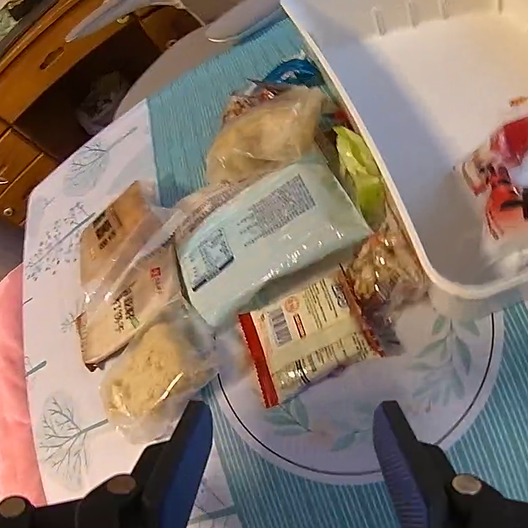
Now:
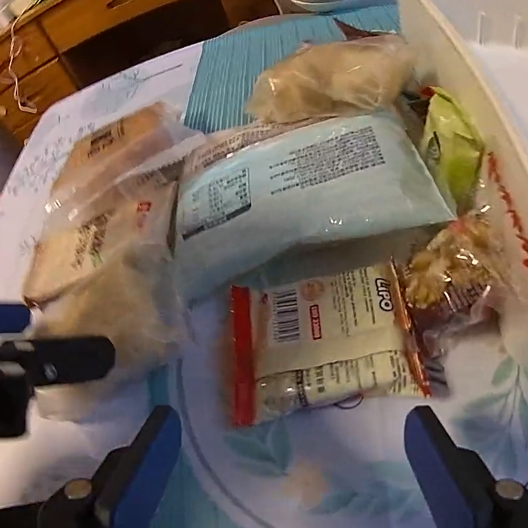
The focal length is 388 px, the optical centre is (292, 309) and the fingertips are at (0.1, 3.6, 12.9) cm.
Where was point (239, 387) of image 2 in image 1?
[262, 382]
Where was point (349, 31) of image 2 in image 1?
[263, 90]
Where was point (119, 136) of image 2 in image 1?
[118, 227]
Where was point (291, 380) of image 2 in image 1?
[294, 368]
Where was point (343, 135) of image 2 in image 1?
[281, 186]
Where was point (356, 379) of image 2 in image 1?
[334, 357]
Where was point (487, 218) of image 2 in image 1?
[390, 231]
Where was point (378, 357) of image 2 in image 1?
[345, 339]
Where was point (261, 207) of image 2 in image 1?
[240, 257]
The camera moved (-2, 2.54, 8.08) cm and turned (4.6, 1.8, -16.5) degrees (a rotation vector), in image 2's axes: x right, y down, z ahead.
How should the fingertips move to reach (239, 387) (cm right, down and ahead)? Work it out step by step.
In image 1: (262, 382)
Lens distortion: small
Without the rotation = (262, 382) rotated by (-4.6, -1.8, 16.5) degrees = (225, 401)
Parallax in x = 225 - 239 = -14 px
Pixels from centre = 225 - 292 = -67 px
Depth = (focal length * move right - pixels from centre * move ahead) / parallax = (388 * (-2) - (-67) * 8.08) / (-14) = (-776 - (-541.36)) / (-14) = -234.64 / (-14) = 16.8 cm
Right of the camera = (x - centre x) * depth / focal length = (239 - 292) * 16.8 / 388 = -2.3 cm
Down from the camera = (y - centre y) * depth / focal length = (387 - 309) * 16.8 / 388 = 3.4 cm
Offset = (right, down, depth) - fingertips = (-2.3, 3.4, 16.8) - (0.1, 3.6, 12.9) = (-2.4, -0.2, 3.9) cm
Between the fingers? no
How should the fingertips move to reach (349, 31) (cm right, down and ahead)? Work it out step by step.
In image 1: (263, 90)
Lens distortion: too large to triangulate
Depth ~ 19.4 cm
Right of the camera ~ 3.6 cm
Down from the camera ~ -17.3 cm
Offset = (right, down, depth) - fingertips = (3.6, -17.3, 19.4) - (0.1, 3.6, 12.9) = (3.5, -20.9, 6.5) cm
Between the fingers? no
